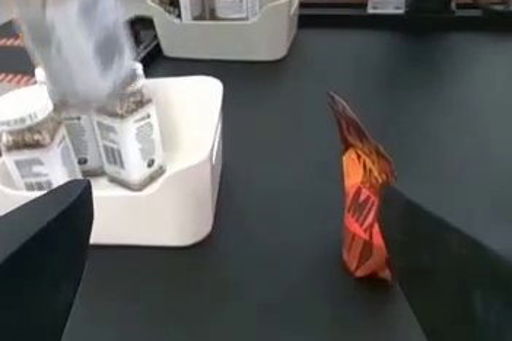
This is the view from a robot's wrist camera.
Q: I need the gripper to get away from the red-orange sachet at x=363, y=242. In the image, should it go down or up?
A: up
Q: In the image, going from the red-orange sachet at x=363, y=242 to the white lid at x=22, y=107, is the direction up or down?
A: up
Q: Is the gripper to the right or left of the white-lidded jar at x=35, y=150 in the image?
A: right
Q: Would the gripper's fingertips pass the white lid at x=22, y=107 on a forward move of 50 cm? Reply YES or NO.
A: YES
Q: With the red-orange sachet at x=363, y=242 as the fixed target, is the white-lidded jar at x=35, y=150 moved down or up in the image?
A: down
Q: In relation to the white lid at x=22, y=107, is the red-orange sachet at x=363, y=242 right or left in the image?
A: right
